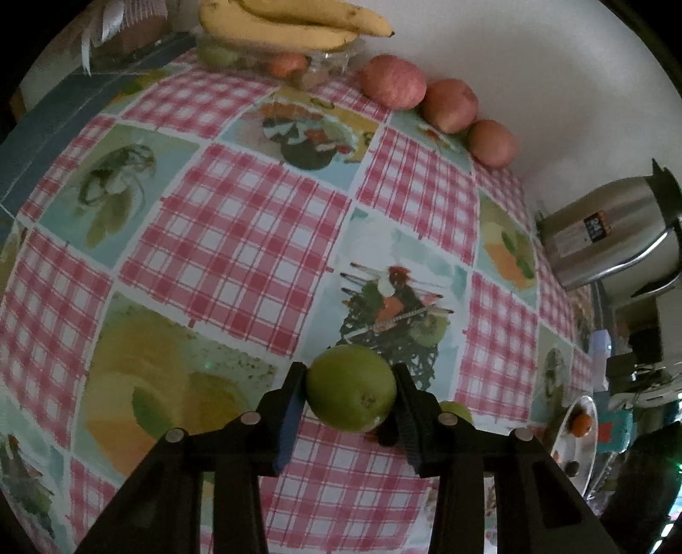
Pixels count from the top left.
Which sits closer to the camera, the bench at (239, 238) or the apples at (394, 83), in this frame? -> the bench
Depth reading at point (495, 362)? -> 20.5 cm
I want to know how far the green fruit at (350, 388) is from the camera. -> 9.5 cm
